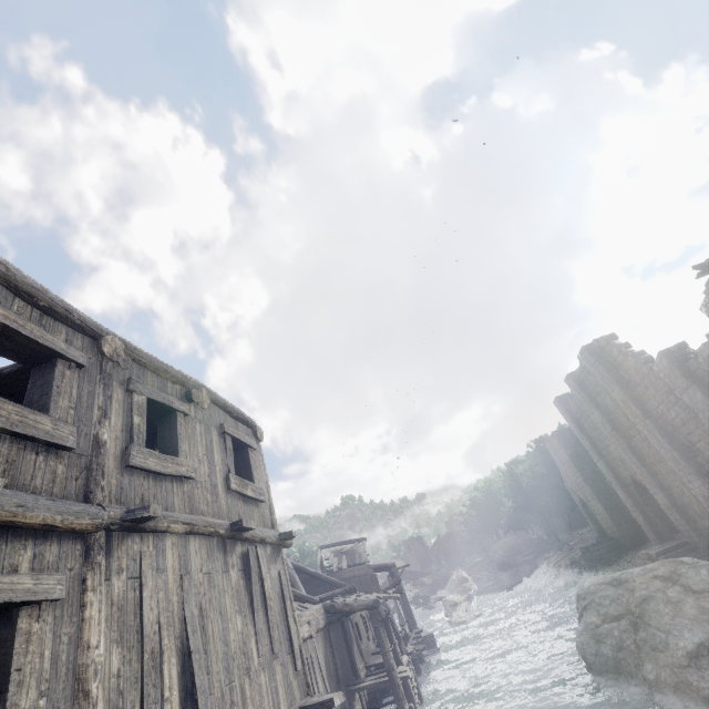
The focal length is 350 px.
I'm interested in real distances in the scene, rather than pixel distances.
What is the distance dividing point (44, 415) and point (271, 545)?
503 centimetres

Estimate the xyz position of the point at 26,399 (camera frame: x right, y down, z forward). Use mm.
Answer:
(-3923, 536, 4234)

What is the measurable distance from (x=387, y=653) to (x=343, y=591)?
5.27m

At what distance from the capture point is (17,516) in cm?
317

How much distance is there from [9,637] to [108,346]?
11.7 feet

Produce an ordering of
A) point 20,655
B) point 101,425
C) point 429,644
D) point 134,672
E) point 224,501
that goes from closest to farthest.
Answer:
point 20,655 < point 134,672 < point 101,425 < point 224,501 < point 429,644

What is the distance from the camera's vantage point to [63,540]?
141 inches

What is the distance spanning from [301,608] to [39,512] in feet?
43.8

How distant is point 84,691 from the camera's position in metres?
3.10

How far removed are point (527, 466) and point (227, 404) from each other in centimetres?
4828

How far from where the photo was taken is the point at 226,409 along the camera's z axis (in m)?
8.04

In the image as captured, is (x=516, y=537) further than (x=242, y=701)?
Yes

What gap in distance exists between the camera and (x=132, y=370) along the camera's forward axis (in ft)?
18.8

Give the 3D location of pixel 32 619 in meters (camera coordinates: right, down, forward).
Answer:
(-2.72, 2.24, 3.00)

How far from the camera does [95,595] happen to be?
355 cm

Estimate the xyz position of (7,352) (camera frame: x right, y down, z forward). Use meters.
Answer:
(-4.16, -0.02, 4.24)

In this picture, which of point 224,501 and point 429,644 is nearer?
point 224,501

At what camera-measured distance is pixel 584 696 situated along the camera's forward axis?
44.3ft

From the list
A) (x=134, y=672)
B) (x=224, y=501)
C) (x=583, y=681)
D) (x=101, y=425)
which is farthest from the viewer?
(x=583, y=681)

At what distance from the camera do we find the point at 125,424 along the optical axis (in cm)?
507

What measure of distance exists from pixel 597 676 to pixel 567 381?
19394 mm

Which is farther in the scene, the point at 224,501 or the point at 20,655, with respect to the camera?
the point at 224,501

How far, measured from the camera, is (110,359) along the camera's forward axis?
17.4ft
